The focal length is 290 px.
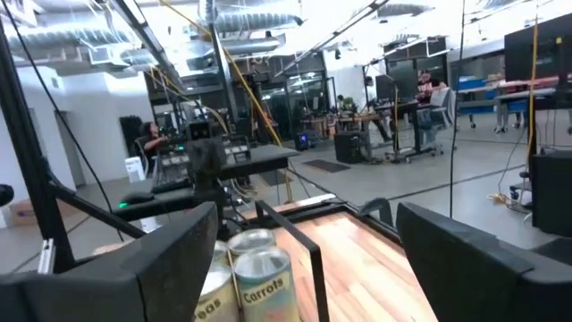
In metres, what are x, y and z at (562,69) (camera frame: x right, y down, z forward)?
(1.916, -0.641, 1.974)

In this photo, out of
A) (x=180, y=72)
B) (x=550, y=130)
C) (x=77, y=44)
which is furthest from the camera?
(x=180, y=72)

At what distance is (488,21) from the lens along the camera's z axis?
443.1 centimetres

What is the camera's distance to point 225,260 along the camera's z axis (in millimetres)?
365

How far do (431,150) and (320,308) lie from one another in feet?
15.225

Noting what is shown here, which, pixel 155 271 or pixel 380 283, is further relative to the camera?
pixel 380 283

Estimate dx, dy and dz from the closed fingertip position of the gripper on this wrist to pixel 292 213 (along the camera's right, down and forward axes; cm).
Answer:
(1.5, 12.9, 73.4)

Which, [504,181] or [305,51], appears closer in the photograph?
[504,181]

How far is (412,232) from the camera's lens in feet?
0.317

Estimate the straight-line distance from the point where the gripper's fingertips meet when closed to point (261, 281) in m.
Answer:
0.230

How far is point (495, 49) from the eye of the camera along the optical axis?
4.423m

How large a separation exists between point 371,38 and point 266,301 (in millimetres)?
5486

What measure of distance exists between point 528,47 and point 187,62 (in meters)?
4.447

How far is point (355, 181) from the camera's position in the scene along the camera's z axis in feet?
12.387

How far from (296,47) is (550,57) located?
3.695 meters

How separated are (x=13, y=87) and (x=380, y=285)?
0.816 metres

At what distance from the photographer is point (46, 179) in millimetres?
633

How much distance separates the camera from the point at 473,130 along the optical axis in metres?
5.183

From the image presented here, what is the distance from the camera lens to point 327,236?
2.304 feet

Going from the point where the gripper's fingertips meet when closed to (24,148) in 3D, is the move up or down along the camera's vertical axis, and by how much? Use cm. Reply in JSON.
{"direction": "up", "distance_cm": 4.8}

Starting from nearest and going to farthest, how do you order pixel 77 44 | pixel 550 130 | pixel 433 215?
pixel 433 215 → pixel 550 130 → pixel 77 44

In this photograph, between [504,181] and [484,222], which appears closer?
[484,222]

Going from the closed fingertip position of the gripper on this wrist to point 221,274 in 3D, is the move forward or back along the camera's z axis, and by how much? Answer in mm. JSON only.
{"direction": "forward", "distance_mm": 214}

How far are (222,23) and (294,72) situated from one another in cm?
151.0

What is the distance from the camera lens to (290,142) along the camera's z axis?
5.305 m

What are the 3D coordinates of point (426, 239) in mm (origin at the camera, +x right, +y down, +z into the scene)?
(44, 24, 88)

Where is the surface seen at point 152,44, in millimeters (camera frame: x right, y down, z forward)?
(-1673, -1505, 3660)
